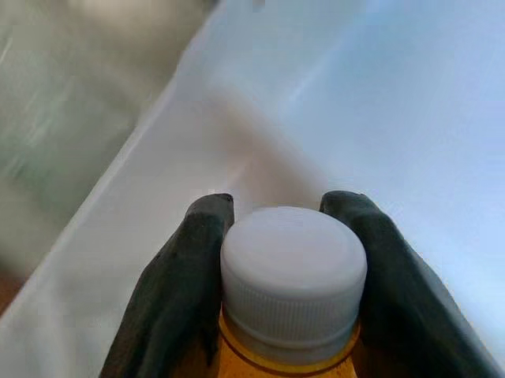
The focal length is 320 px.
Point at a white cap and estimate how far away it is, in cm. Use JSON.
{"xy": [293, 263], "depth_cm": 5.9}
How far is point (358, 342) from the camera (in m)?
0.06
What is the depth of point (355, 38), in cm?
18.5
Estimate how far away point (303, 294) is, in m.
0.05
